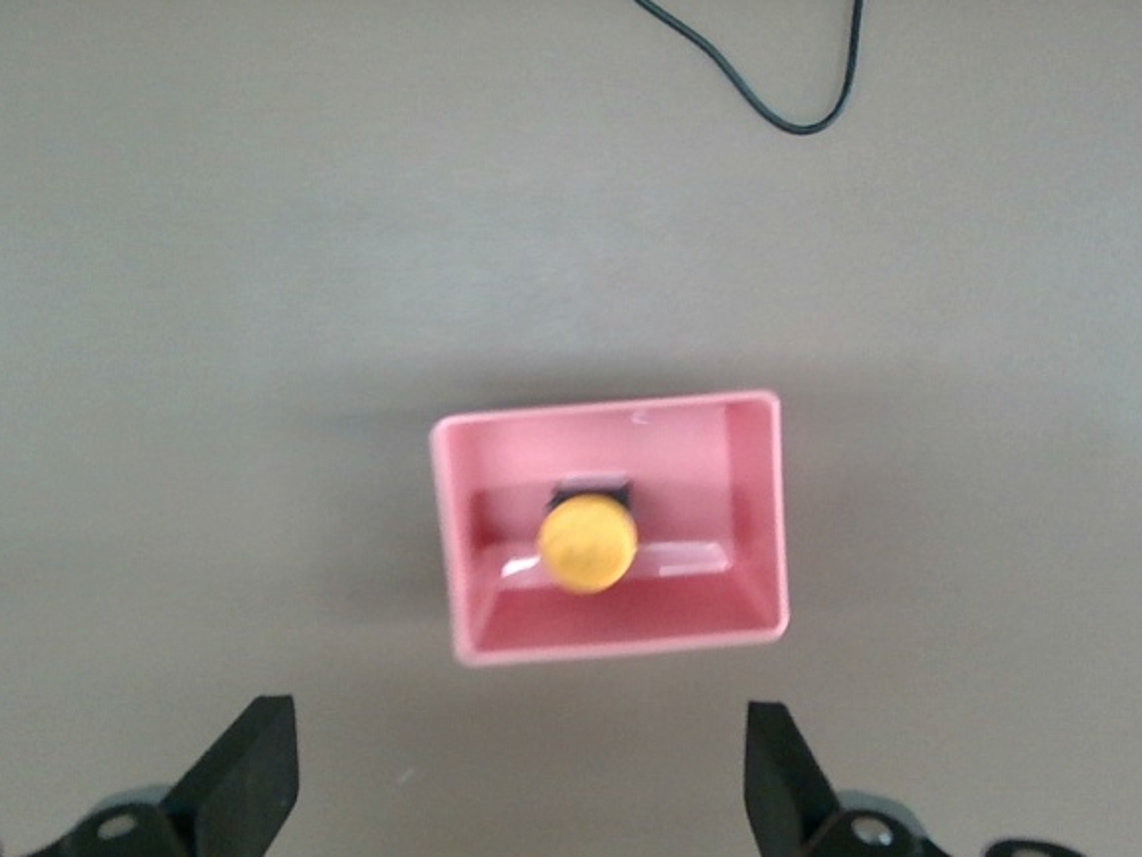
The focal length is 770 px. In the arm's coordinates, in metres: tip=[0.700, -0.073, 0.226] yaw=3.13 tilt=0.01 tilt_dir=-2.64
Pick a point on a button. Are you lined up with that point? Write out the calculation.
Button: pixel (588, 543)
Spot straight below the gripper: (546, 545)
Gap right in the picture ≈ 0.018 m
Gap up in the picture ≈ 0.001 m
Picture right, in the arm's axes = (cos(yaw), sin(yaw)) = (cos(3.13), sin(3.13)) = (-1.000, 0.012)
Picture up, in the arm's axes = (-sin(yaw), cos(yaw)) = (-0.012, -1.000)
Move = gap right * picture right + gap up * picture up = 0.018 * (-1.000, 0.012) + 0.001 * (-0.012, -1.000) = (-0.018, -0.001) m
New position = tip + move = (0.700, -0.073) + (-0.018, -0.001) = (0.682, -0.074) m
Length of the move = sqrt((-0.018)^2 + (-0.001)^2) = 0.018 m
Lined up (within 0.02 m)? 0.018 < 0.02, so yes
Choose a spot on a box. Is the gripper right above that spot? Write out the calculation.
Box: pixel (762, 501)
Spot straight below the gripper: (546, 545)
Gap right in the picture ≈ 0.099 m
Gap up in the picture ≈ 0.010 m
Picture right, in the arm's axes = (cos(yaw), sin(yaw)) = (cos(3.13), sin(3.13)) = (-1.000, 0.012)
Picture up, in the arm's axes = (-sin(yaw), cos(yaw)) = (-0.012, -1.000)
Move = gap right * picture right + gap up * picture up = 0.099 * (-1.000, 0.012) + 0.010 * (-0.012, -1.000) = (-0.099, -0.009) m
New position = tip + move = (0.700, -0.073) + (-0.099, -0.009) = (0.601, -0.082) m
Length of the move = sqrt((-0.099)^2 + (-0.009)^2) = 0.099 m
Lined up (within 0.02 m)? 0.099 >= 0.02, so no
